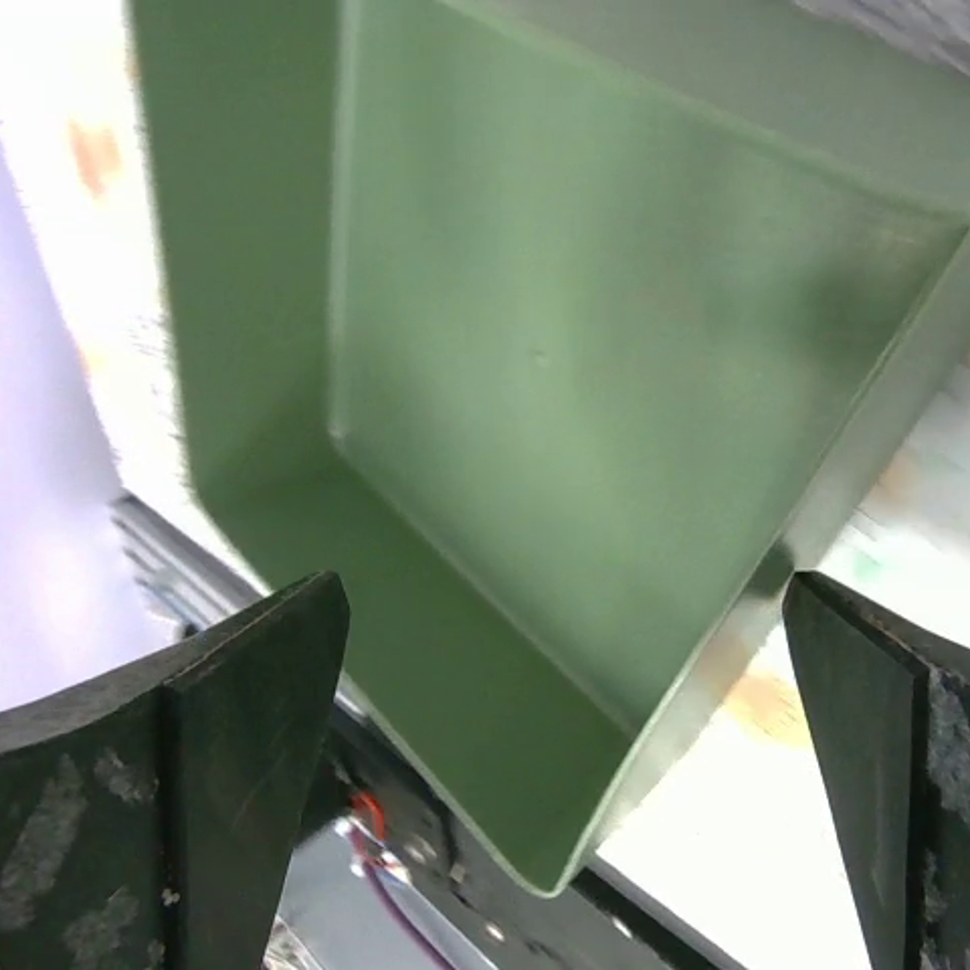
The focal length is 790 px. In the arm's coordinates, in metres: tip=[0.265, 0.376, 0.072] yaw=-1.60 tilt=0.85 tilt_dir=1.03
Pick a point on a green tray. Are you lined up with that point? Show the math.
Green tray: at (572, 298)
Spot straight below the gripper: (730, 494)
Error right in the image ≈ -0.049 m
Error up in the image ≈ 0.038 m
Image right, in the arm's axes = (cos(yaw), sin(yaw)) = (cos(-1.60), sin(-1.60)) = (-0.029, -1.000)
Image up, in the arm's axes = (-sin(yaw), cos(yaw)) = (1.000, -0.029)
Move = error right · image right + error up · image up = -0.049 · (-0.029, -1.000) + 0.038 · (1.000, -0.029) = (0.039, 0.048) m
New position = tip + move = (0.265, 0.376) + (0.039, 0.048) = (0.304, 0.424) m
Length of the move = √(0.039² + 0.048²) = 0.062 m
Lined up (within 0.02 m)? 0.062 ≥ 0.02, so no
